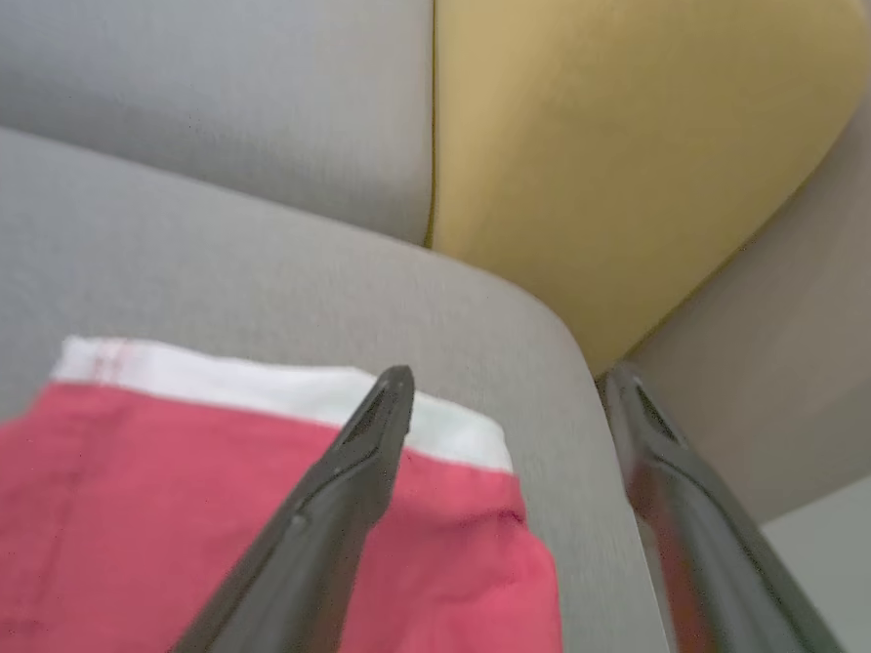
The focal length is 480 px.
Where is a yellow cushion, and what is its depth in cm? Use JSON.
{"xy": [651, 73], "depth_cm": 37.2}
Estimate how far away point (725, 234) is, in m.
0.507
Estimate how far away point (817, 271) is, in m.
0.463
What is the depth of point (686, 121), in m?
0.399
